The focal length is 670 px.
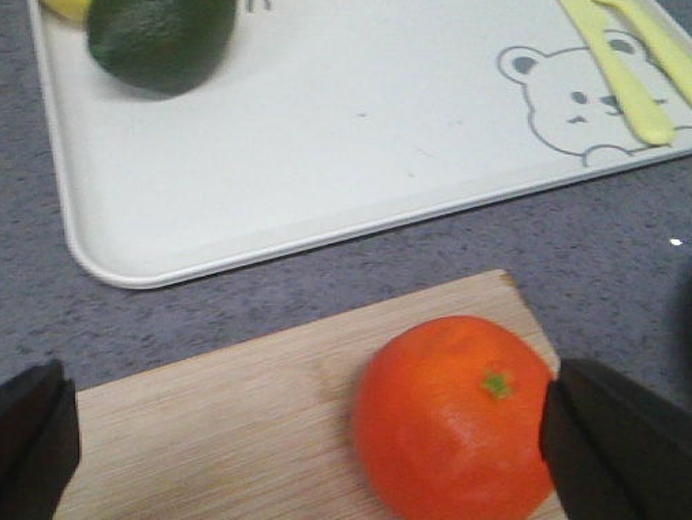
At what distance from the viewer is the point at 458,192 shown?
1.132 ft

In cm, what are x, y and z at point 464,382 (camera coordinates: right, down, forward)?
(3.8, 3.9, 21.7)

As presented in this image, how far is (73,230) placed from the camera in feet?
0.95

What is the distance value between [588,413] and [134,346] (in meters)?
0.22

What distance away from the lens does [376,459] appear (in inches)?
8.67

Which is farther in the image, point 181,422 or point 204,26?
point 204,26

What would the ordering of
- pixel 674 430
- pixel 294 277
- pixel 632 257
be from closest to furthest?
1. pixel 674 430
2. pixel 294 277
3. pixel 632 257

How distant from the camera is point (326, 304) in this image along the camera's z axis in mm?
303

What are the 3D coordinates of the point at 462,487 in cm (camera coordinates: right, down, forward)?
(3.5, 6.8, 20.6)

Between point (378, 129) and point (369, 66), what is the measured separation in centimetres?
5.2

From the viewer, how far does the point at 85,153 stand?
1.084ft

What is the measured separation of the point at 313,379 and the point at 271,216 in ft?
0.30

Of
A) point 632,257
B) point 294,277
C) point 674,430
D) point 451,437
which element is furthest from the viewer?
point 632,257

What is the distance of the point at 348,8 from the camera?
16.63 inches

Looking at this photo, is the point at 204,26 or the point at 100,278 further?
the point at 204,26

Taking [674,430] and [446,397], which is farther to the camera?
[446,397]

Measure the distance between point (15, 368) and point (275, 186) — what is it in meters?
0.14

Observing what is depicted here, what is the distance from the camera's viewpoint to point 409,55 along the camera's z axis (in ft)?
1.33

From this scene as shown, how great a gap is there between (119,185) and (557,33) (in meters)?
0.29

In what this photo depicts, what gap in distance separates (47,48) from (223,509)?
0.889 feet

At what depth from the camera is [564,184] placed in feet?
1.15

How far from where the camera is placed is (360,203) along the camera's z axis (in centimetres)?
33.4

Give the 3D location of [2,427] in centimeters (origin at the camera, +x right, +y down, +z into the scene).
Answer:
(-4.1, 2.0, 7.9)
